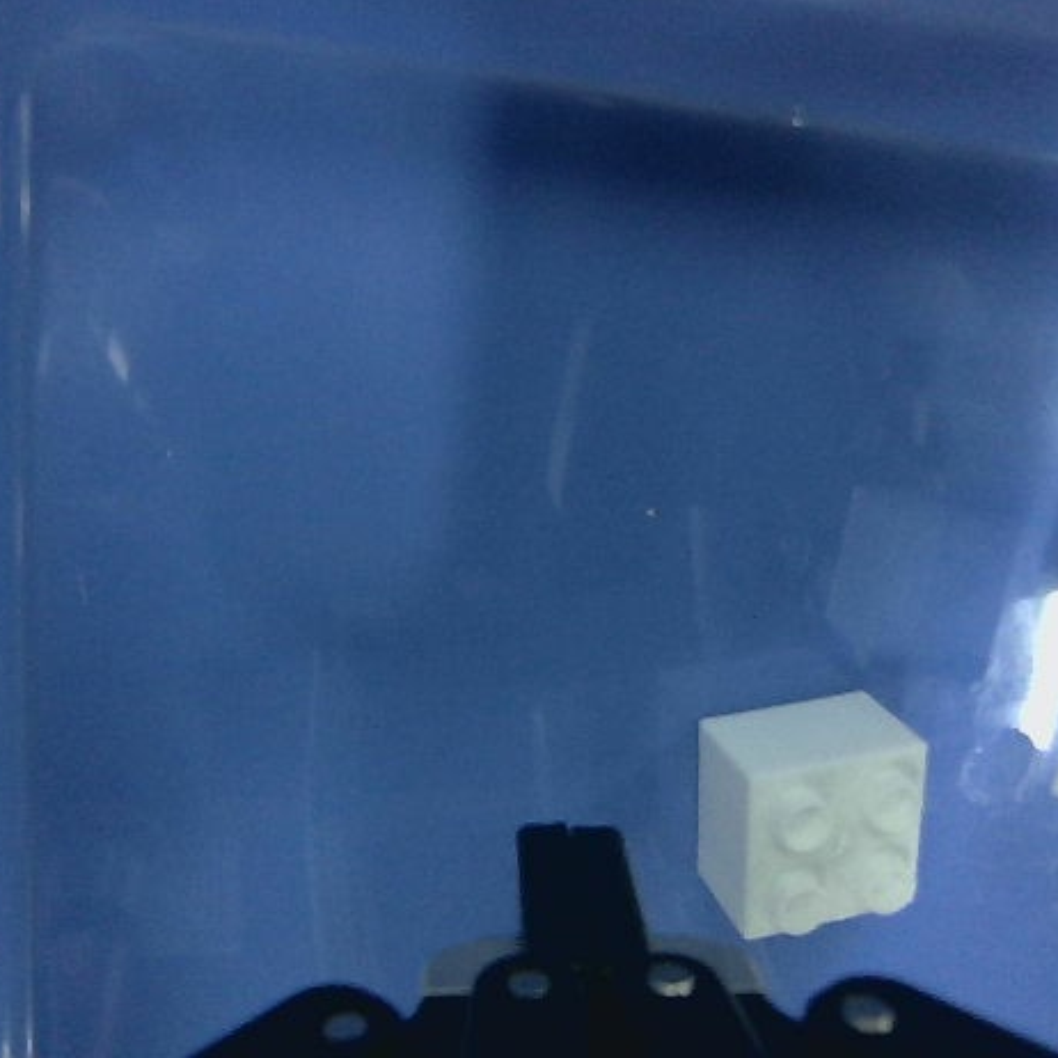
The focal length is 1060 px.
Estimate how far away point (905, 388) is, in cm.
17.7
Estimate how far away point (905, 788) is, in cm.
17.7
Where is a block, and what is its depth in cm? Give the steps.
Pixel: (811, 784)
Edge pixels: (812, 701), (812, 928)
Size in the image = 928 - 701 = 227 px
Actual size ≈ 3.8 cm
Distance from the camera = focal length × actual size / size in the image = 1060 × 3.8 / 227 = 17.7 cm
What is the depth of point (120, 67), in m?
0.135
